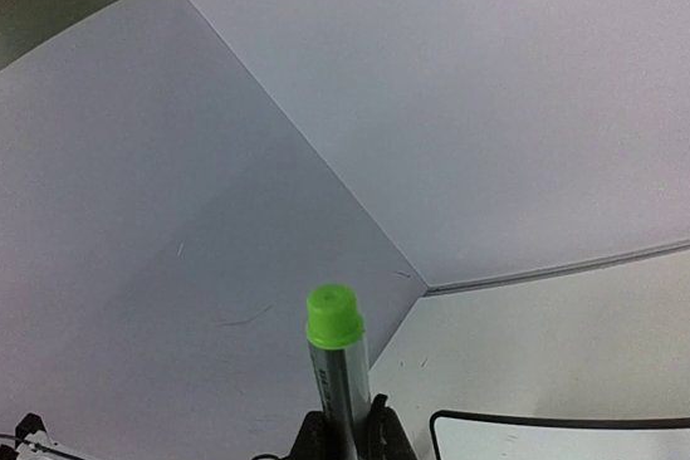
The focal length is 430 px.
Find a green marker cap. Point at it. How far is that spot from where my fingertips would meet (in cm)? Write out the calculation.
Where the fingertips would meet: pixel (357, 428), depth ≈ 9.4 cm
Green marker cap: pixel (336, 326), depth ≈ 7.7 cm
Ahead = object depth - fingertip depth = 7.7 - 9.4 = -1.7 cm
Right of the fingertips ≈ -0.4 cm
Down from the fingertips ≈ -3.0 cm
Straight-line distance = sqrt(ahead^2 + right^2 + down^2) = sqrt((-1.7)^2 + (-0.4)^2 + (-3.0)^2) = 3.5 cm
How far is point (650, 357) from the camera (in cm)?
42.6
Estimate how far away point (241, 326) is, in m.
0.789
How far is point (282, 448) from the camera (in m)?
0.760
